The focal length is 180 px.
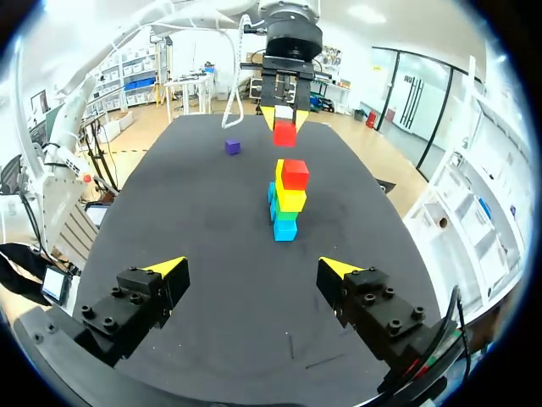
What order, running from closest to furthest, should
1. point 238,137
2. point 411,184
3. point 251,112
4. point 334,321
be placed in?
point 334,321 < point 238,137 < point 411,184 < point 251,112

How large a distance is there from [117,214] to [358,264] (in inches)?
18.13

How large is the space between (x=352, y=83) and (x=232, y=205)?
5041mm

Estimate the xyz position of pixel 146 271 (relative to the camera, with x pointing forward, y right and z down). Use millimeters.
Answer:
(69, -55, 36)

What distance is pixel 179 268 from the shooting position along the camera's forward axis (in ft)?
0.291

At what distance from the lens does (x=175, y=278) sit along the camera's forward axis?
0.083m

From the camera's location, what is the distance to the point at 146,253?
234 millimetres

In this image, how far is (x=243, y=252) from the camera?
0.862 ft

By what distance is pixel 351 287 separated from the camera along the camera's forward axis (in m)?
0.062

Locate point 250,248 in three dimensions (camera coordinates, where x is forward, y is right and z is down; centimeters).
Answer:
(26.9, -1.5, 7.8)

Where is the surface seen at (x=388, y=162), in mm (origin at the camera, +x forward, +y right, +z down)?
(2350, 2109, -576)

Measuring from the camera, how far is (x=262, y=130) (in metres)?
0.595

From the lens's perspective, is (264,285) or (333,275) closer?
(333,275)

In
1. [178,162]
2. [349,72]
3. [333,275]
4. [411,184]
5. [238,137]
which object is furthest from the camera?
[349,72]

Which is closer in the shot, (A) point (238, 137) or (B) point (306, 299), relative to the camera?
(B) point (306, 299)

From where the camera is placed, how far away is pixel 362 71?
3.243 metres

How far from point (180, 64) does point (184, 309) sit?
4.506 metres

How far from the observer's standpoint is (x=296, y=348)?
16.2 cm

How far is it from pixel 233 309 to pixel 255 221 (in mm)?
153

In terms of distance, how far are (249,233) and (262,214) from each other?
0.164ft

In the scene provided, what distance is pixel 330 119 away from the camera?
335.4cm

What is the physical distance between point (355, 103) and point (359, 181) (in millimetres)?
4889

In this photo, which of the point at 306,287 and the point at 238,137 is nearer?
the point at 306,287
